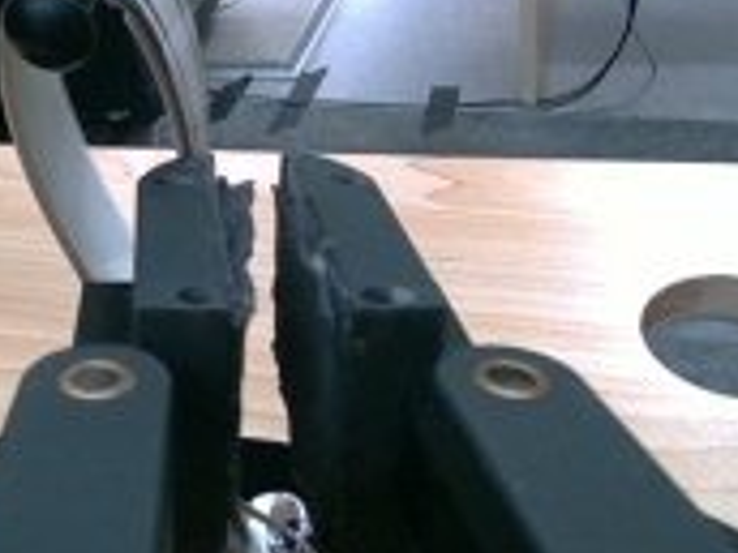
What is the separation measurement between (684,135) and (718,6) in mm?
404

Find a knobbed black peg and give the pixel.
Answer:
[49, 23]

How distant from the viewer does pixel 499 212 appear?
1.152ft

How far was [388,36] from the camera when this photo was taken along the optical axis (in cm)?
177.9

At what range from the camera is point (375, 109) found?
5.240 feet

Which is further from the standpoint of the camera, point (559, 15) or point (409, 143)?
point (559, 15)

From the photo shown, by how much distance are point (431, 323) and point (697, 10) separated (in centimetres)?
180.9

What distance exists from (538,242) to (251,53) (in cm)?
153.9

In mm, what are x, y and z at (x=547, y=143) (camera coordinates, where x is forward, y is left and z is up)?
(1485, -262, 205)

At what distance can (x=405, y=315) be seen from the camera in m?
0.079

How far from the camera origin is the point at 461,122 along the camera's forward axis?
154.6 cm

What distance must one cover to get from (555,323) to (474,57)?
4.755 ft

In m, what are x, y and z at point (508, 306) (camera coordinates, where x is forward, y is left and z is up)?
(0.315, -0.042, -0.009)

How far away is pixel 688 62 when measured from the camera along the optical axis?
1615 mm

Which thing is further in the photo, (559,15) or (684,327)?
(559,15)

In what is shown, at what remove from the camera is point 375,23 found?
1.824 metres

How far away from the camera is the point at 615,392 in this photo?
0.286 m

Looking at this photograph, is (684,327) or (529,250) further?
(529,250)
